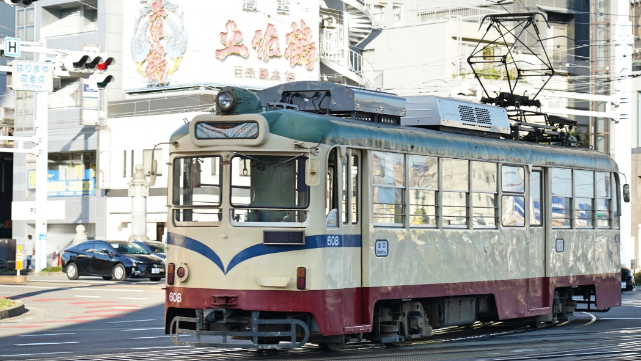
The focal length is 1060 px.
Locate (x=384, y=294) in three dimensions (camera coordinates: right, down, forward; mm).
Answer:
(781, 1390, 12946)

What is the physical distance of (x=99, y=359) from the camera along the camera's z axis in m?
12.7

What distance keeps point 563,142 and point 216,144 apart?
7705mm

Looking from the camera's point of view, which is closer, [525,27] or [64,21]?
[525,27]

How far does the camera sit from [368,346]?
14002 millimetres

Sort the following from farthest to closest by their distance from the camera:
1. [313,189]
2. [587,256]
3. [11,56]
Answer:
[11,56], [587,256], [313,189]

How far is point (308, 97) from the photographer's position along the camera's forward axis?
45.6 feet

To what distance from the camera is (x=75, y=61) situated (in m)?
29.5

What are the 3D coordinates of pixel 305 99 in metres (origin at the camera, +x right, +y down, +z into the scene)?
(-0.19, -1.06, 13.90)

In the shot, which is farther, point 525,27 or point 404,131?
point 525,27

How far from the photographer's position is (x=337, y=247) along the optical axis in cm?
1226

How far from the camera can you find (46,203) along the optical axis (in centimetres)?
4224

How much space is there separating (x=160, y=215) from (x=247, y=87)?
8092 millimetres

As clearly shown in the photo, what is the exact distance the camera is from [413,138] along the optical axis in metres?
13.7

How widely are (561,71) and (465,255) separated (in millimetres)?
47058

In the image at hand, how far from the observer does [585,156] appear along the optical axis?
17735 mm

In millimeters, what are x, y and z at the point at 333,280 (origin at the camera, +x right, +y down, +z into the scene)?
(154, 1146, 12171)

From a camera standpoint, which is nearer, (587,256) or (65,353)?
(65,353)

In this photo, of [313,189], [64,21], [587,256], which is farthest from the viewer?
[64,21]

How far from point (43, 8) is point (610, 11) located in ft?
99.6

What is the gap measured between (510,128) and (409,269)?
4145 millimetres

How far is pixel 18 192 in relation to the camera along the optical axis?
6081 cm

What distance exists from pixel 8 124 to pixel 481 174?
5114 centimetres
